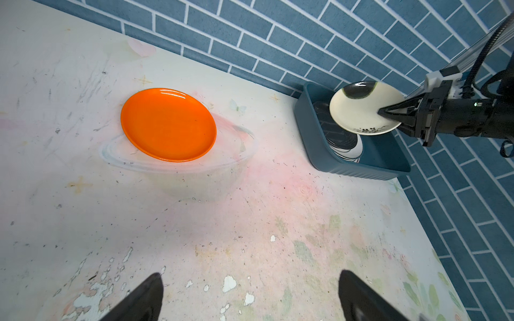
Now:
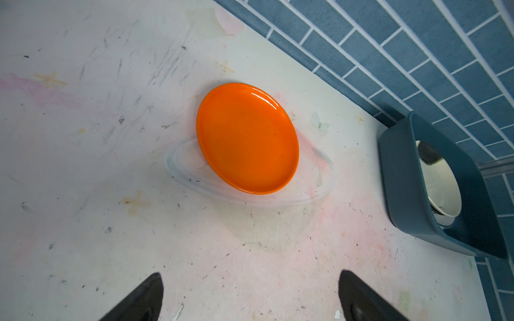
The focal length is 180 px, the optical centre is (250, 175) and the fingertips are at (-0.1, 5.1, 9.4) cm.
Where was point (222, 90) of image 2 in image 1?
[138, 95]
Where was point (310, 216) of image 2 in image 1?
[237, 173]
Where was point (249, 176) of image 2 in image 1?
[174, 150]
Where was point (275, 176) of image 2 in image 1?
[197, 147]
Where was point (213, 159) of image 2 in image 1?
[140, 144]
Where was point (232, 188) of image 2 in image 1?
[161, 161]
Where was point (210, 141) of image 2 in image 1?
[135, 132]
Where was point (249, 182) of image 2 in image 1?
[174, 154]
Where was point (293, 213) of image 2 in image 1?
[222, 173]
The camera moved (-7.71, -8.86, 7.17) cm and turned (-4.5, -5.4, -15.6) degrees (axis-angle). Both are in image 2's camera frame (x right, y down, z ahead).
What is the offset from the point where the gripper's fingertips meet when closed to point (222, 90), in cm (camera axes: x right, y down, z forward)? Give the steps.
Same point in image 1: (138, 95)
Lens distortion: small
Corrected for the turn = (138, 95) rotated by (4.5, 5.4, 15.6) degrees = (183, 57)
Shift in x = 183 - 222 = -39 px
Pixels from centre = 183 - 250 = -67 px
Depth = (focal length * move right - pixels from centre * move ahead) / shift = (180 * (-7.71) - (-67) * 7.17) / (-39) = (-1387.8 - (-480.39)) / (-39) = -907.41 / (-39) = 23.3 cm
Right of the camera ~ -3.6 cm
Down from the camera ~ -10.2 cm
Offset = (right, down, depth) - fingertips = (-3.6, -10.2, 23.3) - (-0.1, 5.1, 9.4) = (-3.5, -15.3, 13.9) cm
Between the fingers? no
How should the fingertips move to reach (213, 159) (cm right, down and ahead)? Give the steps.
Same point in image 1: (140, 144)
Lens distortion: small
Corrected for the turn = (140, 144) rotated by (4.5, 5.4, 15.6) degrees = (173, 106)
Shift in y = 106 - 159 = -53 px
Pixels from centre = 106 - 175 = -69 px
Depth = (focal length * move down - pixels from centre * move ahead) / shift = (180 * (-8.86) - (-69) * 7.17) / (-53) = (-1594.8 - (-494.73)) / (-53) = -1100.07 / (-53) = 20.8 cm
Right of the camera ~ -4.3 cm
Down from the camera ~ -1.7 cm
Offset = (right, down, depth) - fingertips = (-4.3, -1.7, 20.8) - (-0.1, 5.1, 9.4) = (-4.2, -6.8, 11.4) cm
Between the fingers? no
